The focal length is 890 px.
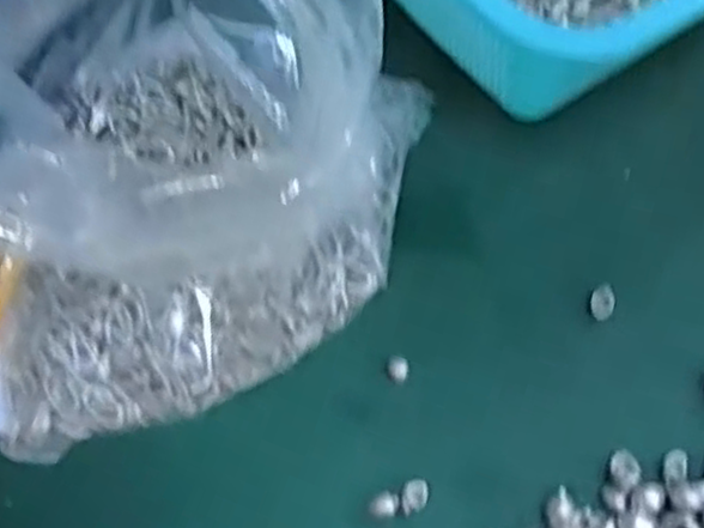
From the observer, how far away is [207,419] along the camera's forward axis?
0.994 feet

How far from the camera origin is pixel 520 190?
1.183 ft

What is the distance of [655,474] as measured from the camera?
300 millimetres

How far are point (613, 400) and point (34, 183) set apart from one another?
0.679 feet

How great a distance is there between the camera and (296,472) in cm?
29.8

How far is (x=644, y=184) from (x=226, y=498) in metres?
0.204

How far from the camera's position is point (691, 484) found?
0.296 meters

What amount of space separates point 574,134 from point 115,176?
194mm

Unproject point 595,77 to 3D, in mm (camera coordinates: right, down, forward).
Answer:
(96, -73, 371)

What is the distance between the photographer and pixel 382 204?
339 mm

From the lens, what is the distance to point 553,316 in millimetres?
335

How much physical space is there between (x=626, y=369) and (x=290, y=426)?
122 mm

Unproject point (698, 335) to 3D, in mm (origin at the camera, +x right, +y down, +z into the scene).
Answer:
(125, 27, 334)

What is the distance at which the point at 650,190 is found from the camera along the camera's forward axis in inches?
14.34

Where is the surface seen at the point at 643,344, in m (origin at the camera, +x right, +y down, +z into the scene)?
(0.105, 0.030, 0.331)

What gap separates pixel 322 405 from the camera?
1.010 feet

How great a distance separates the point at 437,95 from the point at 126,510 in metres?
0.206

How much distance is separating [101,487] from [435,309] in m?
0.135
